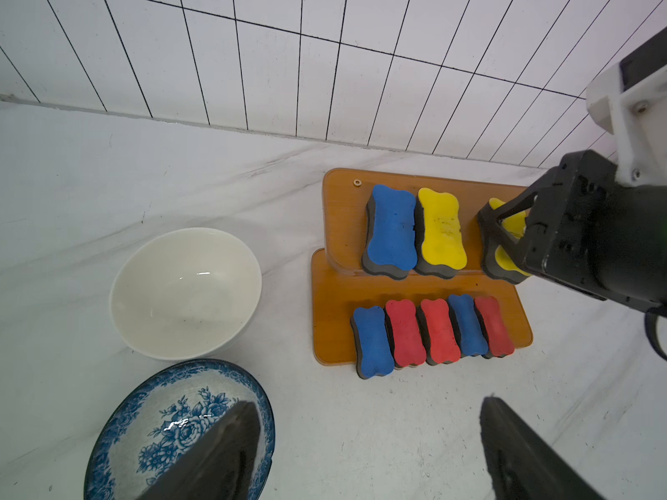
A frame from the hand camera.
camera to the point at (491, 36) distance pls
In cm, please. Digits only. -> 37.7
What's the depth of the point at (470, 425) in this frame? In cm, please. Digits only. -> 29.8
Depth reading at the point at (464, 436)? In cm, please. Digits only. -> 29.3
